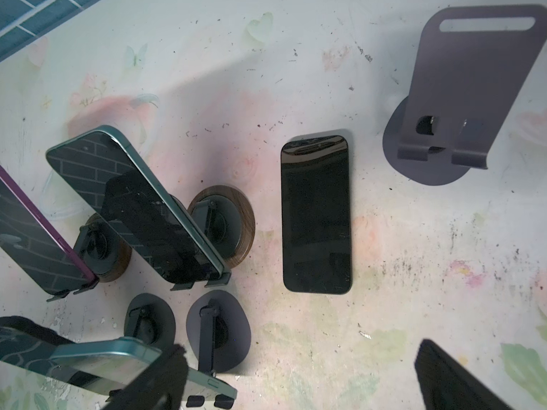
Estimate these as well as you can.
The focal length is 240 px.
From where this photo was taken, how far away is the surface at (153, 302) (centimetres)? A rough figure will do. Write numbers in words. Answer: Thirty-three centimetres
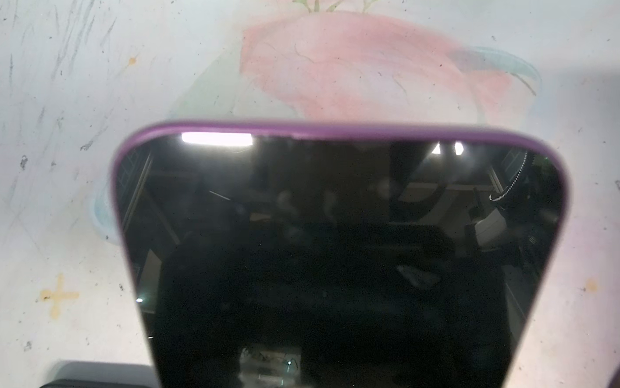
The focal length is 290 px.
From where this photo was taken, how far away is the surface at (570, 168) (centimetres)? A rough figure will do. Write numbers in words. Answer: Sixteen centimetres
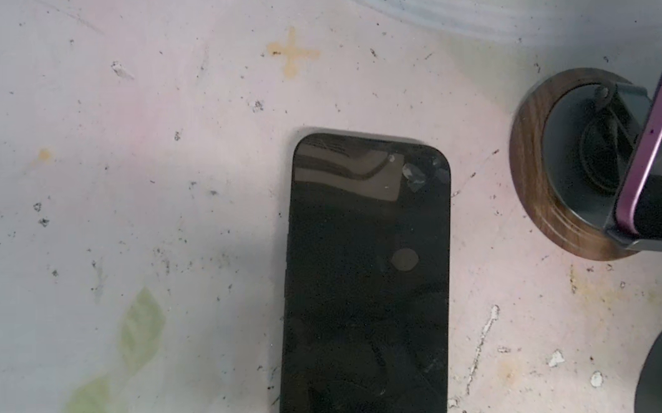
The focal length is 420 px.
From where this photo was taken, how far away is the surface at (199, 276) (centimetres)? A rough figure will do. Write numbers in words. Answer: Eighteen centimetres
